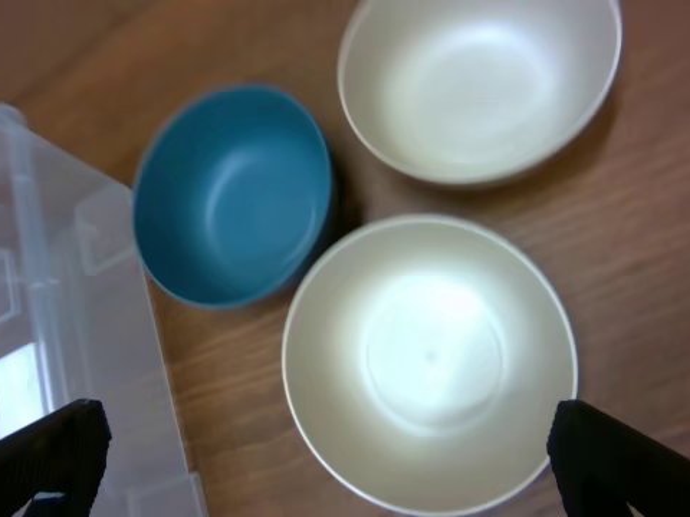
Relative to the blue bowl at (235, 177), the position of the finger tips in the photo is lower.
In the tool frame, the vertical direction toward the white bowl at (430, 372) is down.
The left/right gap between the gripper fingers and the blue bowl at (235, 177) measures 3in left.
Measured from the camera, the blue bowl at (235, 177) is 16in away.
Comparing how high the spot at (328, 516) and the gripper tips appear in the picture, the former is lower.
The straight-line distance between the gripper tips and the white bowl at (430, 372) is 10in.
